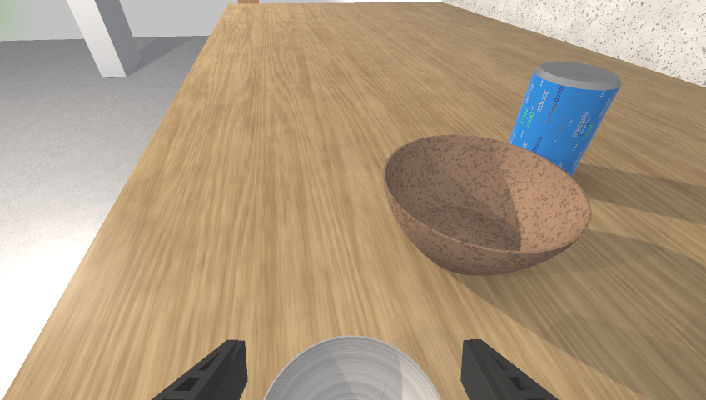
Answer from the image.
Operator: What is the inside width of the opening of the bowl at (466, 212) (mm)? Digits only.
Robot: 142
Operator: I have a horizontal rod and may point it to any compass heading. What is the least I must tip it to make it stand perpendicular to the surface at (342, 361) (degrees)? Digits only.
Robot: 38
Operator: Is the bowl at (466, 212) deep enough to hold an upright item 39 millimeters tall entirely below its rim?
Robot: Yes
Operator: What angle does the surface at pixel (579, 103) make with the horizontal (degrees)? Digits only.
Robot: 90
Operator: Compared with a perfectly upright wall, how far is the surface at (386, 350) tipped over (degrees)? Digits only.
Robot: 12
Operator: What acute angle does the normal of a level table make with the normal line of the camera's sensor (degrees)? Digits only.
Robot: 51
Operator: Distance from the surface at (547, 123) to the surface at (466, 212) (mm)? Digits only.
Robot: 118
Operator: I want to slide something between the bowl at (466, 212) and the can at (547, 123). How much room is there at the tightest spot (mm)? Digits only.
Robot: 58
